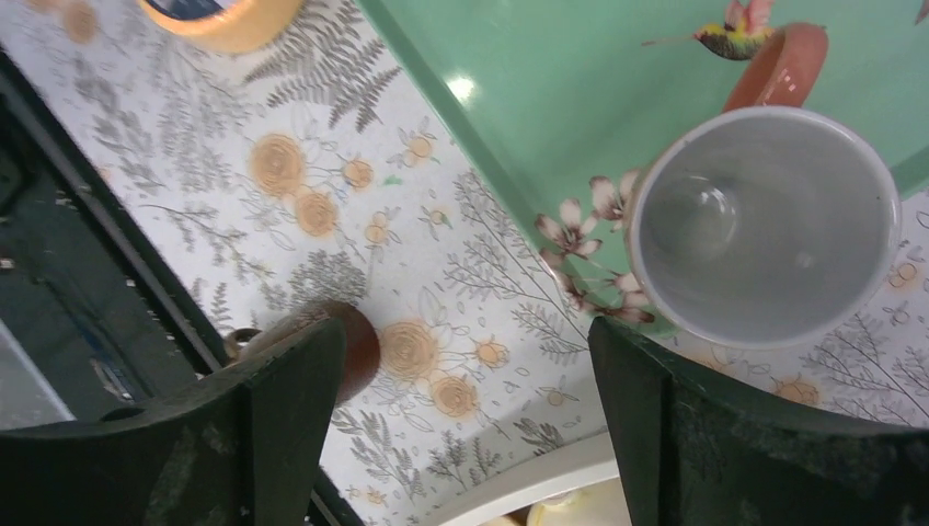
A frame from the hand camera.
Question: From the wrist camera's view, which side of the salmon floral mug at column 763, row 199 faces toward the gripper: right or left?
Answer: Left.

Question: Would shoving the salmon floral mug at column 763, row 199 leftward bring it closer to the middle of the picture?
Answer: Yes.

